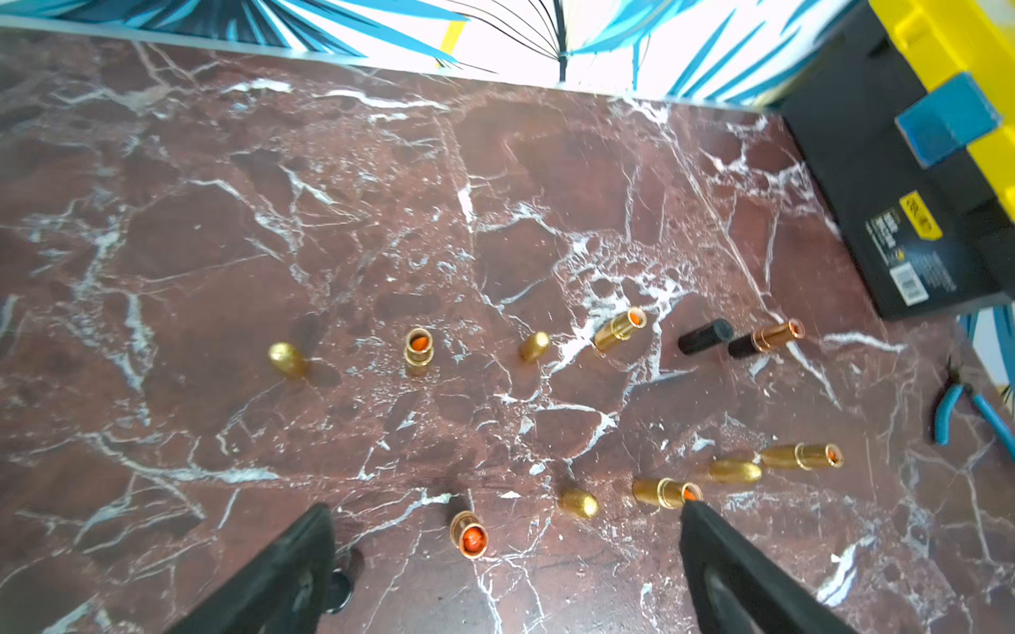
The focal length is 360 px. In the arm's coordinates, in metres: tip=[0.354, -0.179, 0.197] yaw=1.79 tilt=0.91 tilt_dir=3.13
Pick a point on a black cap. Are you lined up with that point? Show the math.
Black cap: pixel (713, 333)
Where the gripper would land, going straight down: (437, 492)
Gap right in the image ≈ 0.227 m
Gap up in the image ≈ 0.118 m
Image right, in the arm's axes = (cos(yaw), sin(yaw)) = (cos(1.79), sin(1.79)) = (-0.217, 0.976)
Image up, in the arm's axes = (-sin(yaw), cos(yaw)) = (-0.976, -0.217)
Move = gap right × image right + gap up × image up = 0.227 × (-0.217, 0.976) + 0.118 × (-0.976, -0.217) = (-0.164, 0.196) m
Goal = tip + move = (0.354, -0.179) + (-0.164, 0.196) = (0.190, 0.017) m
Length of the move = √((-0.164)² + 0.196²) = 0.256 m
Lined up (within 0.02 m)? 0.256 ≥ 0.02, so no
